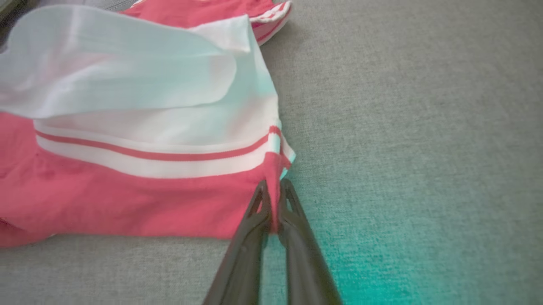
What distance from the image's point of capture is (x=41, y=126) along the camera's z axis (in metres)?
0.11

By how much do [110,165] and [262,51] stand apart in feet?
0.42

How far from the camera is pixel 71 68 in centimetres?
10.1

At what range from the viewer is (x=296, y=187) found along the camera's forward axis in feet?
0.37

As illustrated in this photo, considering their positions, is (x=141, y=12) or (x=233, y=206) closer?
(x=233, y=206)

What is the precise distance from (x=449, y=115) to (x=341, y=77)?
0.210ft

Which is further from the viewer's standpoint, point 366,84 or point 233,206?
point 366,84

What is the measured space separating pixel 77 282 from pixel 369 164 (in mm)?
179

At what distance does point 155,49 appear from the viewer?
100mm

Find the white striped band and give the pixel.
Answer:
[148, 156]

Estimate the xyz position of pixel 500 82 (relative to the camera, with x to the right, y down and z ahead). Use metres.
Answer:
(0.130, -0.050, 0.111)

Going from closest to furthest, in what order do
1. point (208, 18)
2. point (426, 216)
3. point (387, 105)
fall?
point (426, 216) → point (387, 105) → point (208, 18)

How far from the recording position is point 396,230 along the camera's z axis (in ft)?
0.32

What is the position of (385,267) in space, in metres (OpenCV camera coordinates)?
(0.051, 0.044, 0.093)

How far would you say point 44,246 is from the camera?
0.13 m

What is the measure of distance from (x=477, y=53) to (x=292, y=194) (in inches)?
5.83

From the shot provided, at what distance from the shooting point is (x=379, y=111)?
0.12 m

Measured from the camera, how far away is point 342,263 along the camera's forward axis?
9.6 centimetres
